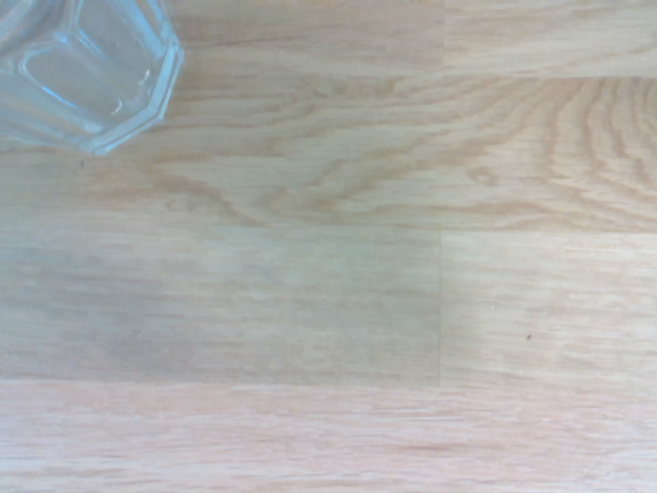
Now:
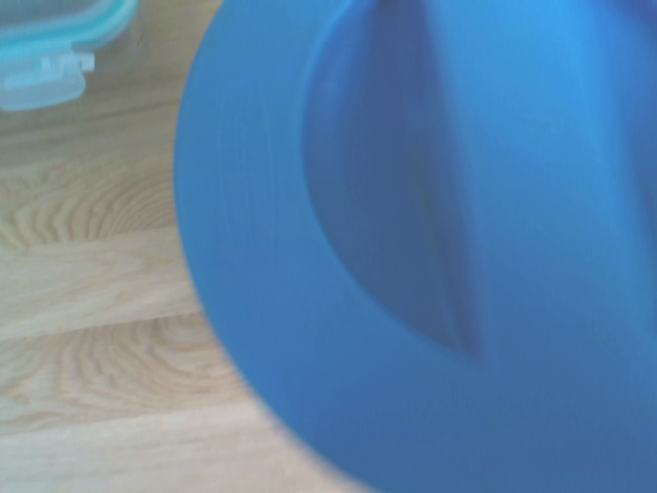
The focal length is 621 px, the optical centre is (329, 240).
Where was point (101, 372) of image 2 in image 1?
[622, 153]
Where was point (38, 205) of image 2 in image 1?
out of view
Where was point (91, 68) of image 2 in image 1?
out of view
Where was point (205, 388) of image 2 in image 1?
out of view
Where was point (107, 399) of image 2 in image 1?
[629, 198]
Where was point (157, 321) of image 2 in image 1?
out of view
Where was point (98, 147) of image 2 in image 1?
out of view
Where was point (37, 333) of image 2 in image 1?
[519, 72]
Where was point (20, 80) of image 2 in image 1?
out of view
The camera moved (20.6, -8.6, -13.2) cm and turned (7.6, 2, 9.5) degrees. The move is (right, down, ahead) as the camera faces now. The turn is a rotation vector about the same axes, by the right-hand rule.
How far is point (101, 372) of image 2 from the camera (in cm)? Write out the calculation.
In image 1: (622, 153)
Lens distortion: small
Corrected for the turn = (622, 153) rotated by (-7.6, -2, -9.5) degrees = (581, 192)
Parallax in x = 581 - 101 = 480 px
Pixels from centre = 581 - 329 = 252 px
Depth = (focal length * move right - pixels from centre * move ahead) / parallax = (621 * 20.6 - 252 * (-13.2)) / 480 = (12792.6 - (-3326.4)) / 480 = 16119 / 480 = 33.6 cm
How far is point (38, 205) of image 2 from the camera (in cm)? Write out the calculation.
In image 1: out of view, so can't triangulate
Depth by eye ≈ 35.7 cm
